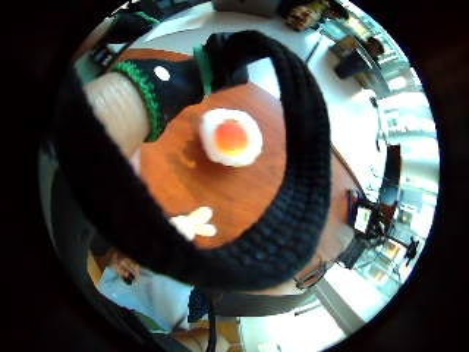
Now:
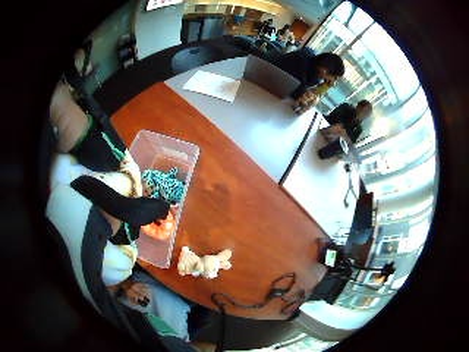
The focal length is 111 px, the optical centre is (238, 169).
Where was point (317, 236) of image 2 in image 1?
[348, 188]
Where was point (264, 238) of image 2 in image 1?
[263, 186]
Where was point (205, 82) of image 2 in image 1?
[170, 27]
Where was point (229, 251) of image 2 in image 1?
[204, 208]
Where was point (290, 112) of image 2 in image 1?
[285, 28]
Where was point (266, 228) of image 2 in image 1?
[264, 168]
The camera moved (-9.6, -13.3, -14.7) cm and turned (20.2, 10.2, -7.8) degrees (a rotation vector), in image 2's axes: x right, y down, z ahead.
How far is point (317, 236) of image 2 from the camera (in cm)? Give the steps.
In image 1: (348, 188)
Lens distortion: too large to triangulate
Estimated depth ~ 45.0 cm
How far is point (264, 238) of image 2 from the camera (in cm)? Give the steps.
In image 1: (263, 186)
Lens distortion: too large to triangulate
Estimated depth ~ 37.2 cm
